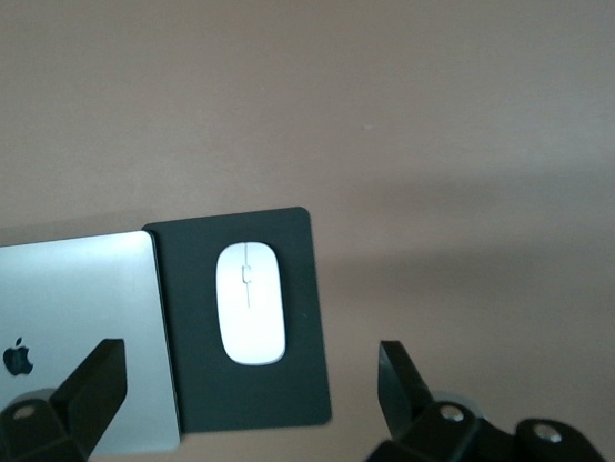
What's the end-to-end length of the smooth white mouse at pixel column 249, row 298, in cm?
about 11.4 centimeters
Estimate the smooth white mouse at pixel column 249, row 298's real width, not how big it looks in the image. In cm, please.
about 5.9 centimeters
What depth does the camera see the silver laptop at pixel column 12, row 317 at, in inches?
about 16.3 inches
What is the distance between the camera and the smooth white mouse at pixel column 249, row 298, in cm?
about 39.5 centimeters
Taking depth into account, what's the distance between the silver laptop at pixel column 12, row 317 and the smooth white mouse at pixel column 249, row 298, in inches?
about 9.2 inches
